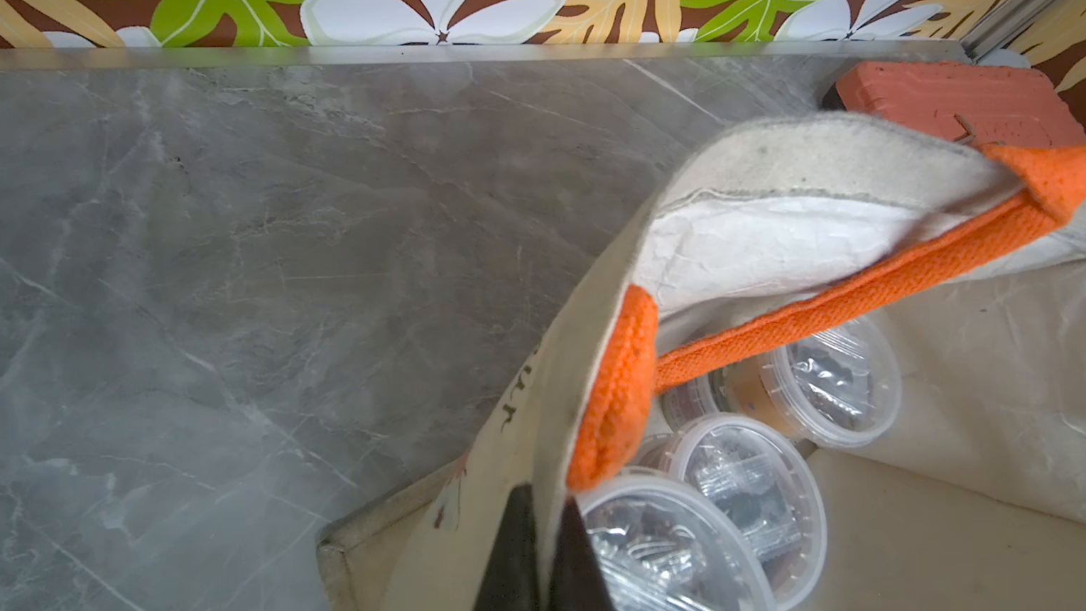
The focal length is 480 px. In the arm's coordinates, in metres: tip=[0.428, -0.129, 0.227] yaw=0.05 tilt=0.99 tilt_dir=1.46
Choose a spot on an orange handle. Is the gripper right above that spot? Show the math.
Orange handle: pixel (621, 389)
Spot straight below the gripper: (454, 524)
Gap right in the image ≈ 0.009 m
Gap up in the image ≈ 0.019 m
Image right, in the arm's axes = (cos(yaw), sin(yaw)) = (cos(0.05), sin(0.05)) = (0.999, 0.050)
Image up, in the arm's axes = (-sin(yaw), cos(yaw)) = (-0.050, 0.999)
Move = gap right · image right + gap up · image up = 0.009 · (0.999, 0.050) + 0.019 · (-0.050, 0.999) = (0.008, 0.019) m
Goal = tip + move = (0.428, -0.129) + (0.008, 0.019) = (0.436, -0.110) m
Distance to move = √(0.008² + 0.019²) = 0.021 m
Lined up (within 0.02 m)? 0.021 ≥ 0.02, so no
